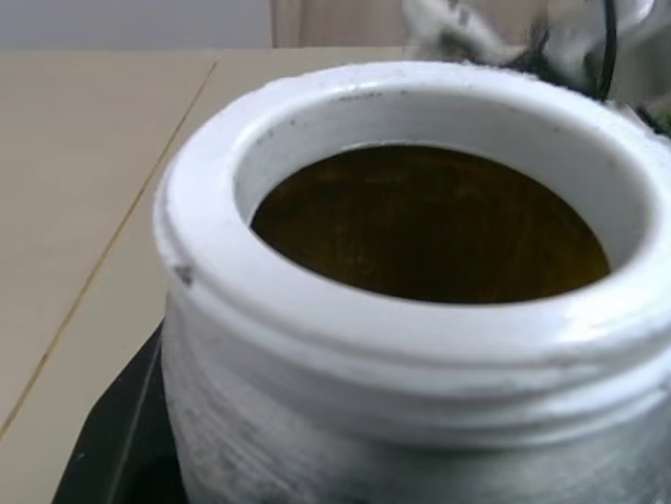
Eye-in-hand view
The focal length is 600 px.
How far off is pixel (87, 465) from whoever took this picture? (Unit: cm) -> 5.9
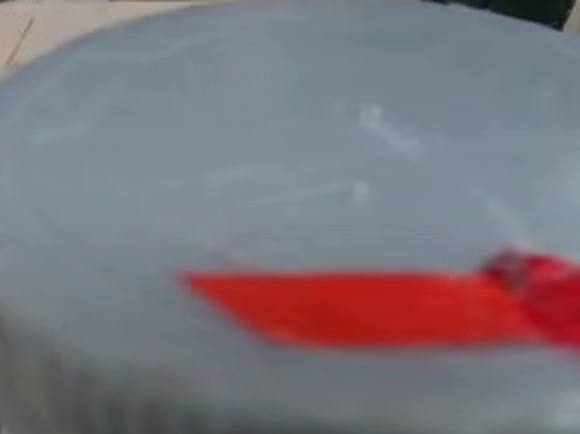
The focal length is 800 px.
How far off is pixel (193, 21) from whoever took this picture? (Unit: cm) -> 7.3
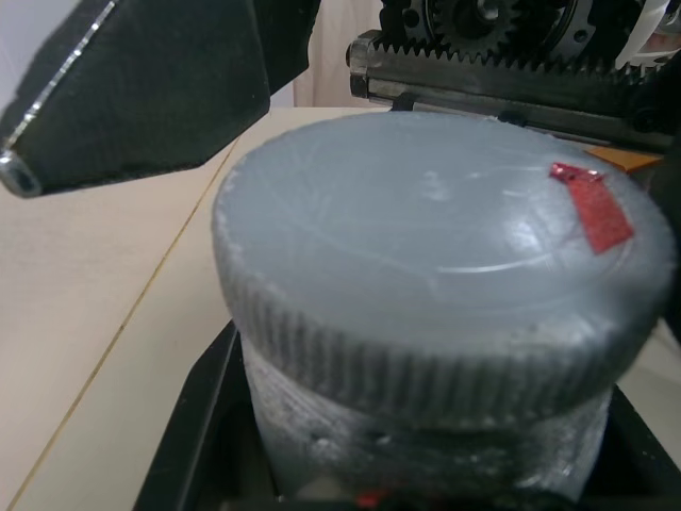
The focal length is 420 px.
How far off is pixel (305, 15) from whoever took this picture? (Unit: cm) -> 8.6
